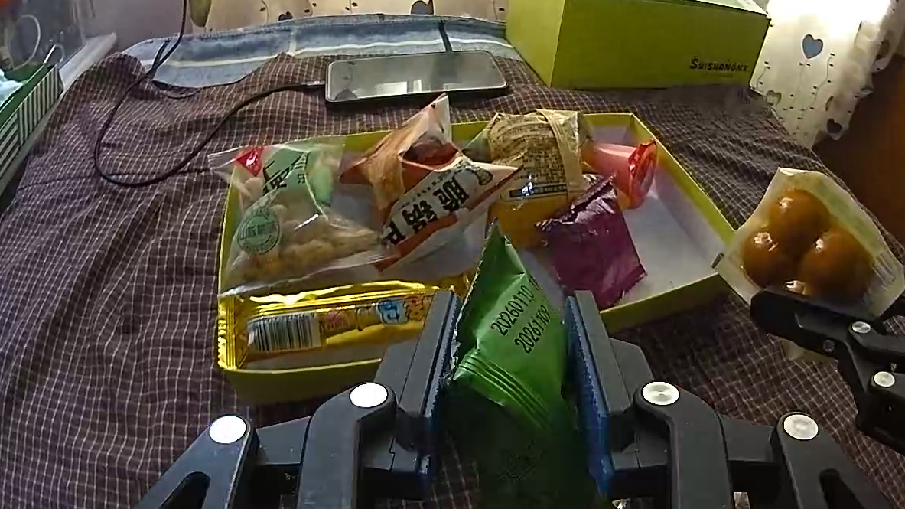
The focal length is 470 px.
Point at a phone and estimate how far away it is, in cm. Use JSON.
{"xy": [416, 76], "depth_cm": 40.4}
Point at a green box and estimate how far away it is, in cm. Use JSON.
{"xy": [634, 24], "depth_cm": 41.4}
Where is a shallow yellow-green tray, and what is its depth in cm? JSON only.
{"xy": [695, 200], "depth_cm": 29.0}
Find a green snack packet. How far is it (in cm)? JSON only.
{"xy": [523, 384], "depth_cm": 8.3}
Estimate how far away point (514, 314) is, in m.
0.096
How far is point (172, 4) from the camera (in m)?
0.515
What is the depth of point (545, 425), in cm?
8.1
